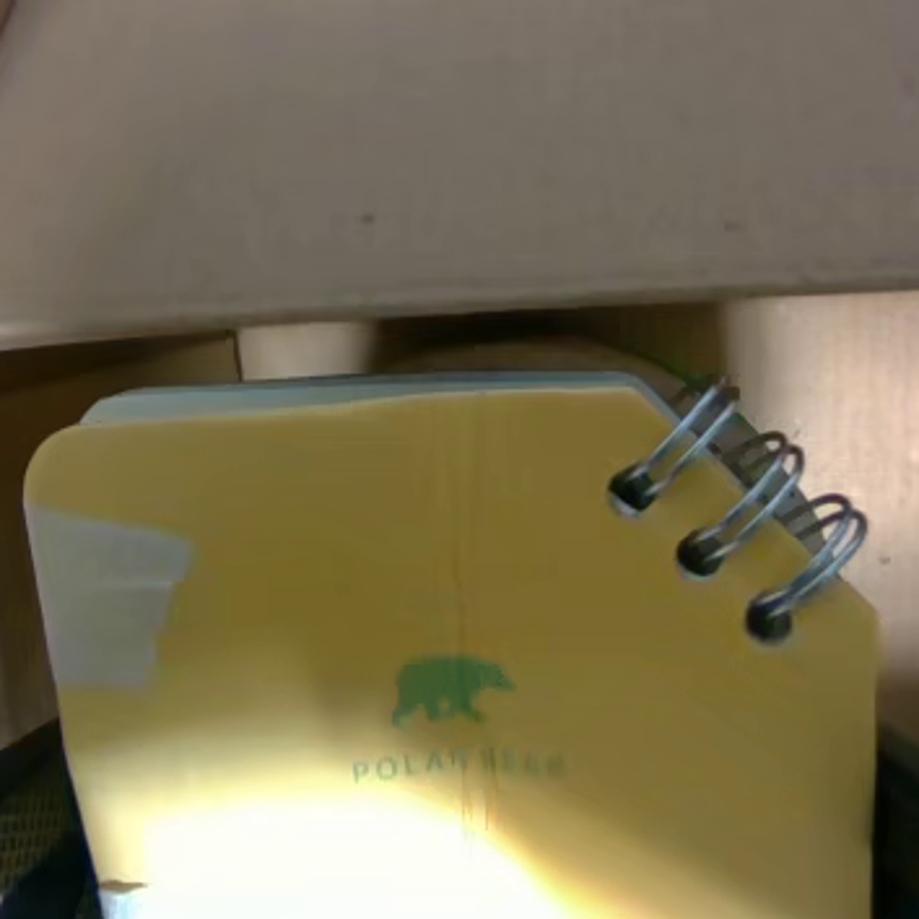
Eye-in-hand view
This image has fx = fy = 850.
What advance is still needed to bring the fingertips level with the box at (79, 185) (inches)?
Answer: 1.0 in
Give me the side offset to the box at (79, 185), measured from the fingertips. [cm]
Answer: Left by 4.3 cm
